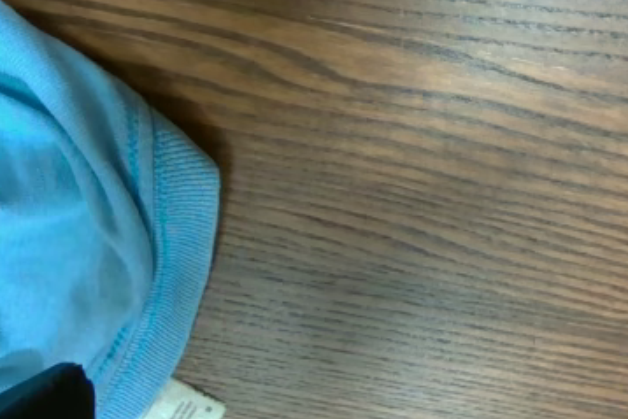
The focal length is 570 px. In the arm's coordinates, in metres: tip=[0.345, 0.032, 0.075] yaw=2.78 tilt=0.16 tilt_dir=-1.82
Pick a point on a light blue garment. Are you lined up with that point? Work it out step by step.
Light blue garment: pixel (13, 193)
Spot straight below the gripper: (370, 225)
Offset right in the image ~ -0.102 m
Offset up in the image ~ 0.012 m
Image right, in the arm's axes = (cos(yaw), sin(yaw)) = (cos(2.78), sin(2.78)) = (-0.935, 0.354)
Image up, in the arm's axes = (-sin(yaw), cos(yaw)) = (-0.354, -0.935)
Move = offset right * image right + offset up * image up = -0.102 * (-0.935, 0.354) + 0.012 * (-0.354, -0.935) = (0.091, -0.047) m
Goal = tip + move = (0.345, 0.032) + (0.091, -0.047) = (0.436, -0.015) m
Distance to move = sqrt(0.091**2 + (-0.047)**2) = 0.102 m
Lined up (within 0.02 m)? 0.102 >= 0.02, so no
